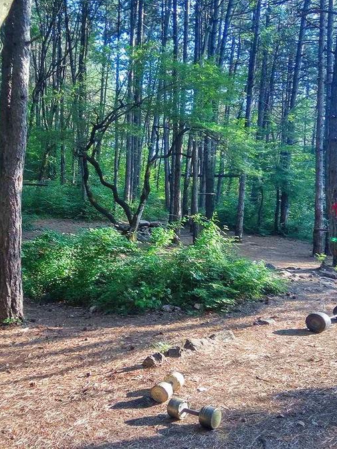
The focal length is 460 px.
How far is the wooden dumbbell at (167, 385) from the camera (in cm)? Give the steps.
Edges: (152, 399), (183, 375)
True size ≈ 33.9 cm
Size in pixels = sqrt((183 - 152)^2 + (399 - 375)^2) = 39 px
Distance from the camera = focal length * true size / size in pixels = 460 * 33.9 / 39 = 399.8 cm
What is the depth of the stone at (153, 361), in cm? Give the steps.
Edges: (142, 365), (164, 356)
True size ≈ 25.7 cm
Size in pixels = sqrt((164 - 142)^2 + (365 - 356)^2) = 24 px
Distance from the camera = focal length * true size / size in pixels = 460 * 25.7 / 24 = 492.6 cm
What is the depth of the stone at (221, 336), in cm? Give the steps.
Edges: (208, 337), (233, 333)
True size ≈ 32.4 cm
Size in pixels = sqrt((233 - 208)^2 + (337 - 333)^2) = 25 px
Distance from the camera = focal length * true size / size in pixels = 460 * 32.4 / 25 = 596.2 cm
